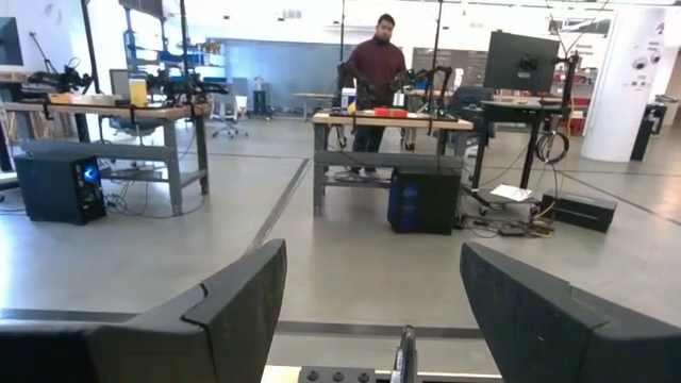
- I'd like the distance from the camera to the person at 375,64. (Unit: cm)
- 283.0 cm
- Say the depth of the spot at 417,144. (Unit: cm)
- 266.8 cm
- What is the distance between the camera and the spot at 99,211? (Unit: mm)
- 2601 mm
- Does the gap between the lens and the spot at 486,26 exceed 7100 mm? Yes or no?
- No
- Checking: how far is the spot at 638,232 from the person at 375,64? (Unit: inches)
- 87.7 in
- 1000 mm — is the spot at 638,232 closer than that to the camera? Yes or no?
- No
